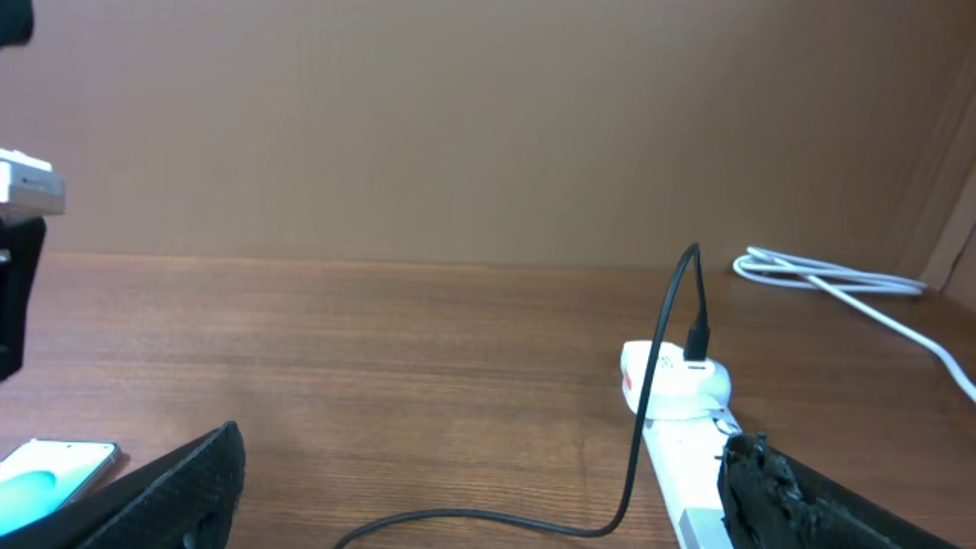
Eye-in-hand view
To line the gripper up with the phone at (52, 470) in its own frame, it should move 27.8 cm left and 17.5 cm down.
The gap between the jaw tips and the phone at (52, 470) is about 36.6 cm.
